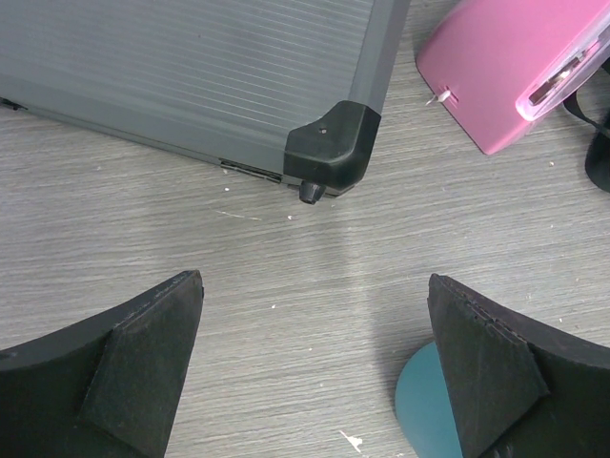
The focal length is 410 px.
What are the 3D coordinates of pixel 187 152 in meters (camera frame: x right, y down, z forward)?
(-0.082, -0.054, 0.291)

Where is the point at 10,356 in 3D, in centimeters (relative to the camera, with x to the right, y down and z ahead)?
(-5.4, 2.3, 7.7)

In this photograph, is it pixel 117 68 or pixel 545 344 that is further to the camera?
pixel 117 68

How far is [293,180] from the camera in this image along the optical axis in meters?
0.274

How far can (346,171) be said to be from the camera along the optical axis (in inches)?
9.66

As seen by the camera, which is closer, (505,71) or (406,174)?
(505,71)

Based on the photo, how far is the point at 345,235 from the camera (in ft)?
1.109

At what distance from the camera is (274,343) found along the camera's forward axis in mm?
335

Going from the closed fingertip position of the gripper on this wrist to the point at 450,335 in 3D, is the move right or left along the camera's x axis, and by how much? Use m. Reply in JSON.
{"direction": "right", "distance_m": 0.042}

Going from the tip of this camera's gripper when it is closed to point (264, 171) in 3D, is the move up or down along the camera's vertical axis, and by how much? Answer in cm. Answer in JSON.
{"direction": "up", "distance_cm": 5.5}

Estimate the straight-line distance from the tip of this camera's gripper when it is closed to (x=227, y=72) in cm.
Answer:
15.1

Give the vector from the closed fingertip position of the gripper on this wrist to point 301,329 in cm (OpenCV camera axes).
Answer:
(-0.5, 6.3, 18.6)

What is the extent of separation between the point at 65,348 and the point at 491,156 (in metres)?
0.340

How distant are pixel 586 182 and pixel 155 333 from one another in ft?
1.202

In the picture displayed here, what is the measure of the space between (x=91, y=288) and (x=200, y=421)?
0.455 feet

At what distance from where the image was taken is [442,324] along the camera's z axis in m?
0.131

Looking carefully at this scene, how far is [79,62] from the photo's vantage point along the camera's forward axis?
0.801ft

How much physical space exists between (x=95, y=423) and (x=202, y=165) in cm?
27.8

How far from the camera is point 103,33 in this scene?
0.802 ft

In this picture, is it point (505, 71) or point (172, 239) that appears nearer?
point (505, 71)

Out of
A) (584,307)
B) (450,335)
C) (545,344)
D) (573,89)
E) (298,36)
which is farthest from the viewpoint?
(584,307)

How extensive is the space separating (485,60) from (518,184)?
117 millimetres

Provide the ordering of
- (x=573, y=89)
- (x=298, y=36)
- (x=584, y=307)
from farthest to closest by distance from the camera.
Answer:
(x=584, y=307), (x=573, y=89), (x=298, y=36)

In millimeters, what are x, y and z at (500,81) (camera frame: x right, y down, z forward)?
(132, -99, 270)

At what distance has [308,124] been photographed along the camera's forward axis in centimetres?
24.0

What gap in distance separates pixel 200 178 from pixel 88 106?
0.108m

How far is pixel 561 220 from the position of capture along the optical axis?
33.7 cm
